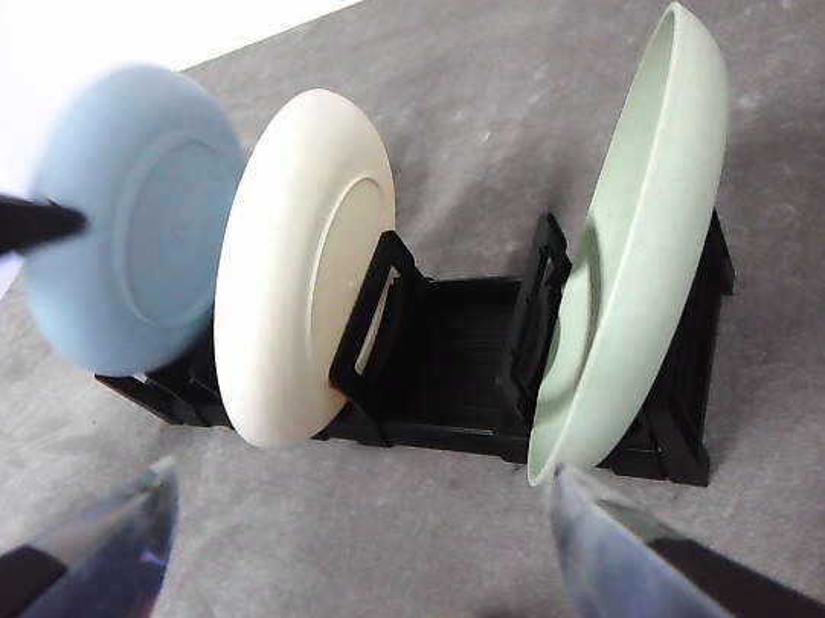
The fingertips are 22.6 centimetres off the table.
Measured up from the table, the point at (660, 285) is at 15.2 centimetres.
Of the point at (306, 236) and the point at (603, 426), the point at (306, 236) is higher.
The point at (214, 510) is 0.0 centimetres above the table.
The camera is 33.0 centimetres above the table.
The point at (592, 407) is 13.1 centimetres above the table.
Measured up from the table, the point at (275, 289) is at 15.6 centimetres.
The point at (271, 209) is 17.8 centimetres above the table.
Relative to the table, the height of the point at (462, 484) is 0.0 centimetres.
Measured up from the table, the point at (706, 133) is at 16.4 centimetres.
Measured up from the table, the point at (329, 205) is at 14.9 centimetres.
